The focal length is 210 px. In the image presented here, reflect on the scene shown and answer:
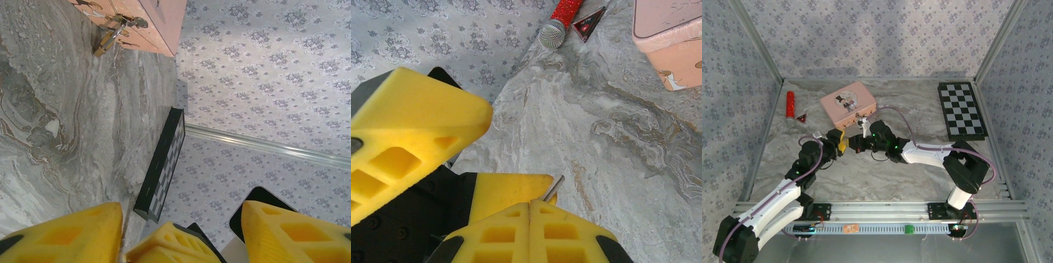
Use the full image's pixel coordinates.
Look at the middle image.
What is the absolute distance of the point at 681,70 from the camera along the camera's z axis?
20.1 cm

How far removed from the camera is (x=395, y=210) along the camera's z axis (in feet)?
0.363

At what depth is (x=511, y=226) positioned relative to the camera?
71 mm

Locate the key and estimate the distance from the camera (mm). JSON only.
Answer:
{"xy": [554, 188], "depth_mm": 108}

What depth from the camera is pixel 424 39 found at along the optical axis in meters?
0.460

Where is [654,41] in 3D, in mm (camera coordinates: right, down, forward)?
(107, -76, 178)

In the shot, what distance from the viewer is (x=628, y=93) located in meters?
0.270

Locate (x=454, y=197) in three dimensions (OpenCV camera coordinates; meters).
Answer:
(-0.049, 0.044, 0.144)

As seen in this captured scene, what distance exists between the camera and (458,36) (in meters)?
0.487

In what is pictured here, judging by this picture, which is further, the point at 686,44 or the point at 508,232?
the point at 686,44

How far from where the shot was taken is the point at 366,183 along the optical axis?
6.5cm

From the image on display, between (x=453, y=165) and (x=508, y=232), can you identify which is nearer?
(x=508, y=232)

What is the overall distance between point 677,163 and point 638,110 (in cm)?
7.6

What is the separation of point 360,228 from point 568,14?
43.8cm

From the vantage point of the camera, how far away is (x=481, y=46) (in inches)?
20.44

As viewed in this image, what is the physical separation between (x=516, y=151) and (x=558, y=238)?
0.313 metres

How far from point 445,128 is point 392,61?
48.8 cm

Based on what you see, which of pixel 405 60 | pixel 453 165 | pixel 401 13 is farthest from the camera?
pixel 453 165
